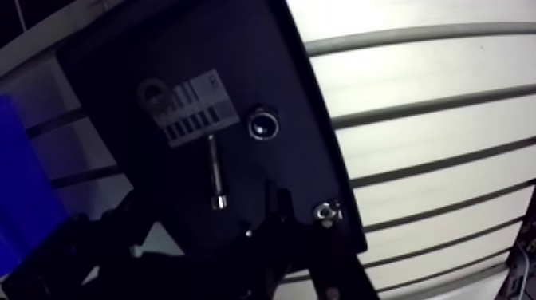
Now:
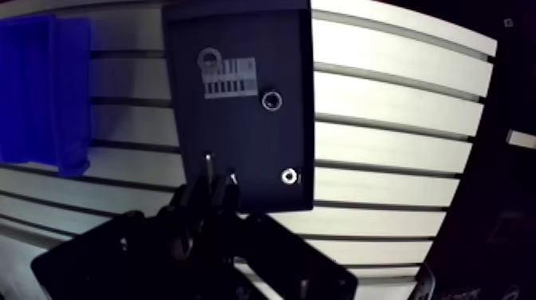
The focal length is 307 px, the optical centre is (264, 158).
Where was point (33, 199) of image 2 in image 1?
hidden
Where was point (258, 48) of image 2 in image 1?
[214, 53]
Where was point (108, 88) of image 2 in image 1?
[63, 166]
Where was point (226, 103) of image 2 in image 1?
[202, 145]
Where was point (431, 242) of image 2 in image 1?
[520, 222]
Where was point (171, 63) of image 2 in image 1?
[104, 121]
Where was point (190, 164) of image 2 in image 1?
[190, 230]
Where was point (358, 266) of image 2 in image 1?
[438, 274]
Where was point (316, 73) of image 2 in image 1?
[317, 59]
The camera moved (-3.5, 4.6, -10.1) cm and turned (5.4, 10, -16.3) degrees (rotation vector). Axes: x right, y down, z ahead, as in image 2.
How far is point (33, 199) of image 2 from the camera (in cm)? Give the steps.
Match in image 1: hidden, so can't triangulate
Estimated depth ~ 34.9 cm
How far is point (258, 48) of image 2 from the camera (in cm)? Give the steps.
Match in image 1: (214, 53)
Lens distortion: too large to triangulate
Estimated depth ~ 26.5 cm
